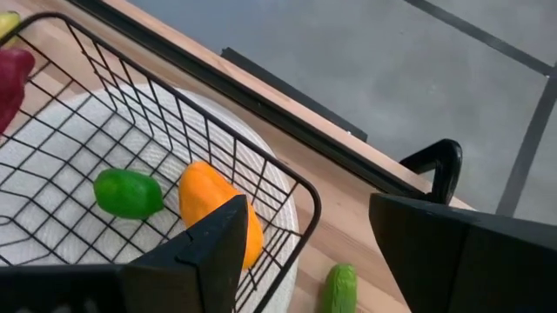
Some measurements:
**Question:** In the end effector's frame, what displacement reaches the cucumber at 339,300? Round it.
**Answer:** Right by 4 centimetres, then down by 17 centimetres, then forward by 11 centimetres

**Question:** I need the distance from the fingertips to the green fruit at 128,194. Round it.
**Answer:** 23 centimetres

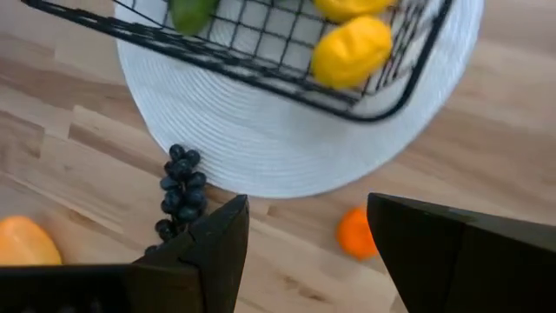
**Question:** In the end effector's frame, what displacement reaches the basket at 279,75? Round it.
**Answer:** Left by 2 centimetres, then up by 3 centimetres, then forward by 20 centimetres

